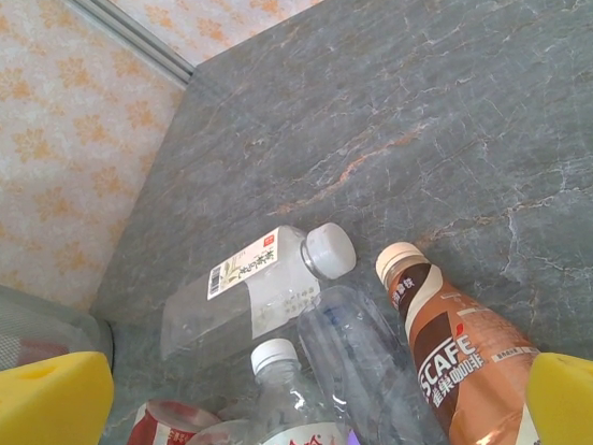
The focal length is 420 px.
Less than 200 millimetres between the lens and pixel x=169, y=435?
A) No
B) Yes

A)

Camera-to-brown coffee bottle at pixel x=459, y=374 range?
A) 46 millimetres
B) 93 millimetres
C) 186 millimetres

C)

the depth at pixel x=140, y=148?
A) 793 millimetres
B) 8008 millimetres
C) 1714 millimetres
D) 3705 millimetres

A)

Estimate the camera's range to pixel x=32, y=360.
A) 165 millimetres
B) 278 millimetres
C) 98 millimetres
D) 467 millimetres

D)

farther from camera: pixel x=463, y=61 than pixel x=189, y=197?
A) Yes
B) No

B)

Give me the range from the camera to pixel x=438, y=138.
A) 324 millimetres
B) 206 millimetres

A)

